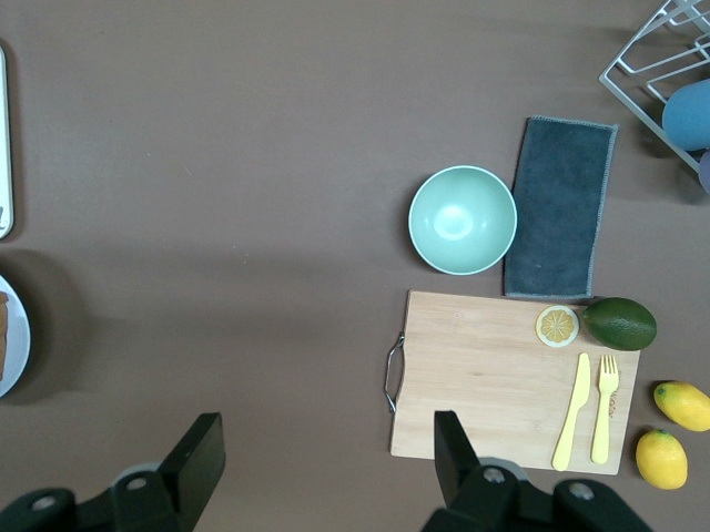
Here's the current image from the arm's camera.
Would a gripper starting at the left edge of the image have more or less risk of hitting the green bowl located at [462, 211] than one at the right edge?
less
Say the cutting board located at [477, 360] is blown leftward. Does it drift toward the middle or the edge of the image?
the middle
